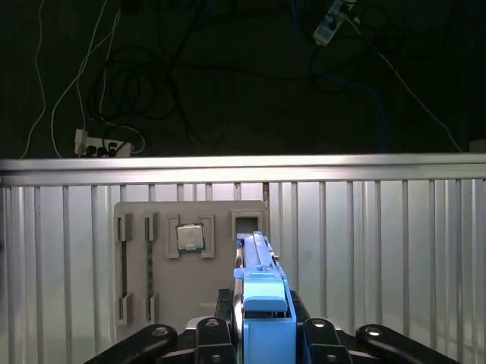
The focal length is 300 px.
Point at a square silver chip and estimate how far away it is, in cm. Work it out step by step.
Location: (190, 233)
Endpoints: (189, 223), (191, 250)
Size in pixels = sqrt((191 - 189)**2 + (250 - 223)**2) = 27 px
Actual size ~ 3.6 cm
Distance = focal length * actual size / size in pixels = 300 * 3.6 / 27 = 40.0 cm
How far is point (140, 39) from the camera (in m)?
1.240
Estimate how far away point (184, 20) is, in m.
1.239
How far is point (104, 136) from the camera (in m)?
1.241
